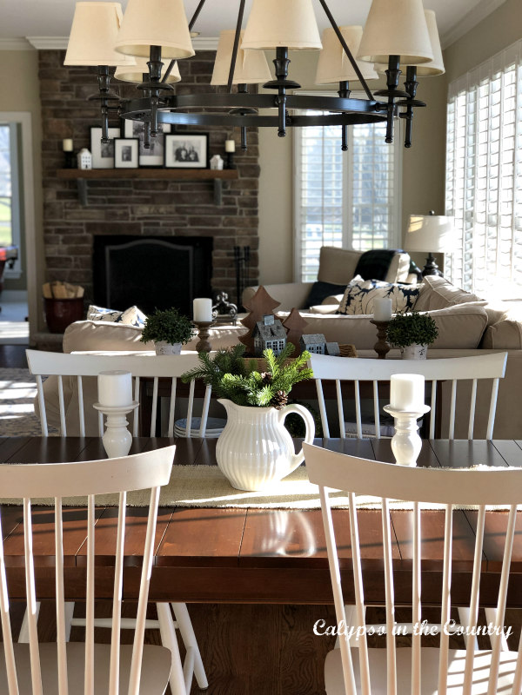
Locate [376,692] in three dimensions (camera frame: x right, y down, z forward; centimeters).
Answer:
(20, 61, 141)

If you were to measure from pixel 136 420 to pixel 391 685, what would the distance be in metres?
1.34

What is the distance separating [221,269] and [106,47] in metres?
5.58

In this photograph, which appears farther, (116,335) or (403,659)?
(116,335)

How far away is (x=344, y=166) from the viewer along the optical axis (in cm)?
785

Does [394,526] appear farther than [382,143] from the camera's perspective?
No

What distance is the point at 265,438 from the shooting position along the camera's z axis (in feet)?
5.84

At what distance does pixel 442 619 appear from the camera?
1221 millimetres

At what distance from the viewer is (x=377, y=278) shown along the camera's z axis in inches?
262

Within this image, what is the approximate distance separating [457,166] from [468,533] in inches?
232

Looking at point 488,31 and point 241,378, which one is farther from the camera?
point 488,31

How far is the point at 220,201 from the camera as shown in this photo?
776 cm

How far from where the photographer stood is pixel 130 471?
1239 millimetres

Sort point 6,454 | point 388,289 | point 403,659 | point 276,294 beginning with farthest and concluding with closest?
point 276,294
point 388,289
point 6,454
point 403,659

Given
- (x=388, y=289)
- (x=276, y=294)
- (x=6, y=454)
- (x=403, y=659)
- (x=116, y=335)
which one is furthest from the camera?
(x=276, y=294)

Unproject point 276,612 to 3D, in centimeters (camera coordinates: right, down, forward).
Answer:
(5, 89, 267)

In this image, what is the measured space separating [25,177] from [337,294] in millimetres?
3340

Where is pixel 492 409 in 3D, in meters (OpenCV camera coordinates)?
(0.69, 0.18, 2.36)

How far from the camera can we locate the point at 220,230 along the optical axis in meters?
7.84

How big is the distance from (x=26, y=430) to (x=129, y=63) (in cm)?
316

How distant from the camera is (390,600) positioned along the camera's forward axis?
1.22 metres

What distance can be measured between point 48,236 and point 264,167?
2238mm

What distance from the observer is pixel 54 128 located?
7.67m
